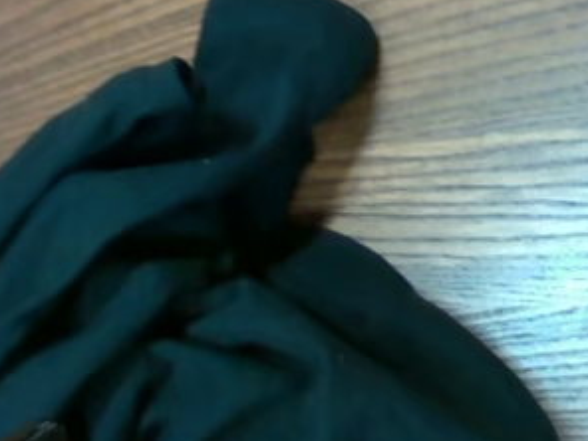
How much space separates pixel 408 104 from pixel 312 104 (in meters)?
0.04

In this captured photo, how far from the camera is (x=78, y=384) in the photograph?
0.852ft

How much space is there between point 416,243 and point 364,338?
46 millimetres

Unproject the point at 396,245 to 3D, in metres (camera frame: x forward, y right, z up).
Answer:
(0.273, 0.044, -0.011)

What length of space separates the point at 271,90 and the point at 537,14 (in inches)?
4.76

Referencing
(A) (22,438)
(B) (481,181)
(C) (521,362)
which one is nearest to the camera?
(A) (22,438)

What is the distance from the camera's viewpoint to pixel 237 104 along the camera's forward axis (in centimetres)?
29.6

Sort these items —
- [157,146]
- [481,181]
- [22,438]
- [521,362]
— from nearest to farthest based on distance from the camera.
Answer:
[22,438] → [521,362] → [481,181] → [157,146]

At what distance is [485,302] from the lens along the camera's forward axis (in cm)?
25.1

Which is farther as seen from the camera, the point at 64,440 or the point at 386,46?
the point at 386,46

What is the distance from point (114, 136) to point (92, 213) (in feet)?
0.11

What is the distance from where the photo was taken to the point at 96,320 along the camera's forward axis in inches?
10.43

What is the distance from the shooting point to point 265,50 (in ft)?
0.97

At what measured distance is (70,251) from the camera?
262 mm

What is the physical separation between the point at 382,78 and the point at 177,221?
0.11 meters

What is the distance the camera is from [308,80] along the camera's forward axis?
0.944ft

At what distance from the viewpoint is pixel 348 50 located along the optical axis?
0.29 metres

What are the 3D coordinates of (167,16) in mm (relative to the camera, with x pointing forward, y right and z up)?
(362, -68, 111)

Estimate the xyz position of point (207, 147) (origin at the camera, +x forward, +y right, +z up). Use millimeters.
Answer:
(291, -37, 32)

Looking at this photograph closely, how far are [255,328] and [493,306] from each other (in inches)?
3.76

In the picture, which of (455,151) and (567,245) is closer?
(567,245)

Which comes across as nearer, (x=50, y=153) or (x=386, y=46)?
(x=50, y=153)

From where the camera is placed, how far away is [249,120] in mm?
290
